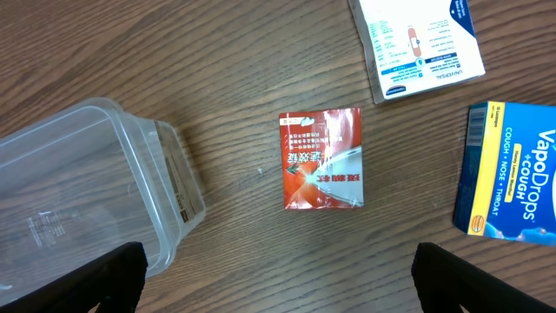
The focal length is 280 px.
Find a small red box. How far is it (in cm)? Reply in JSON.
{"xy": [319, 134], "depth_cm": 24.4}
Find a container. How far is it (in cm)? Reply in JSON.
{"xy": [101, 191], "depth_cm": 31.0}
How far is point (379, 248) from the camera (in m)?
0.27
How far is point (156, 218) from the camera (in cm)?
19.4
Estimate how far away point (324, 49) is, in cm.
26.8
